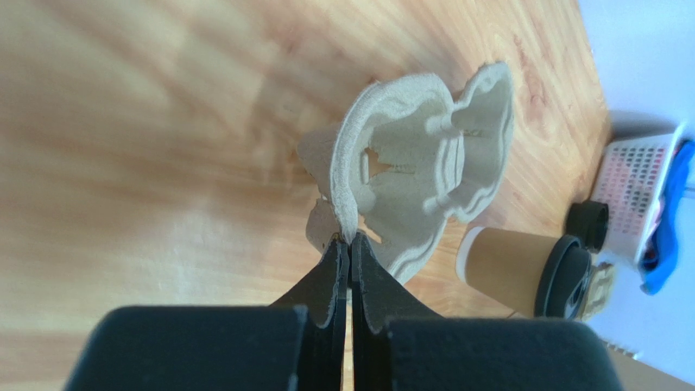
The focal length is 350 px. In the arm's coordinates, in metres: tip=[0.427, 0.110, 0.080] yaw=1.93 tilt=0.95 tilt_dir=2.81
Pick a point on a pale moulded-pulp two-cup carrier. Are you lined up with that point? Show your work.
Pale moulded-pulp two-cup carrier: pixel (408, 131)
Going straight down, the gripper lands at: (271, 214)
Offset right in the picture ≈ 0.063 m
Offset up in the picture ≈ 0.047 m
Picture right, in the arm's axes = (cos(yaw), sin(yaw)) = (cos(1.93), sin(1.93)) = (-0.352, 0.936)
Picture up, in the arm's axes = (-sin(yaw), cos(yaw)) = (-0.936, -0.352)
Move = offset right × picture right + offset up × picture up = 0.063 × (-0.352, 0.936) + 0.047 × (-0.936, -0.352) = (-0.066, 0.042) m
Target = tip + move = (0.427, 0.110) + (-0.066, 0.042) = (0.361, 0.152) m
Length of the move = √((-0.066)² + 0.042²) = 0.078 m
Lined up (within 0.02 m)? 0.078 ≥ 0.02, so no
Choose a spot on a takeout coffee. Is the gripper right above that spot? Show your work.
Takeout coffee: pixel (523, 273)
Going straight down, the gripper lands at: (271, 214)
Offset right in the picture ≈ 0.207 m
Offset up in the picture ≈ -0.075 m
Picture right, in the arm's axes = (cos(yaw), sin(yaw)) = (cos(1.93), sin(1.93)) = (-0.352, 0.936)
Picture up, in the arm's axes = (-sin(yaw), cos(yaw)) = (-0.936, -0.352)
Move = offset right × picture right + offset up × picture up = 0.207 × (-0.352, 0.936) + (-0.075) × (-0.936, -0.352) = (-0.003, 0.220) m
Target = tip + move = (0.427, 0.110) + (-0.003, 0.220) = (0.424, 0.330) m
Length of the move = √((-0.003)² + 0.220²) = 0.220 m
Lined up (within 0.02 m)? 0.220 ≥ 0.02, so no
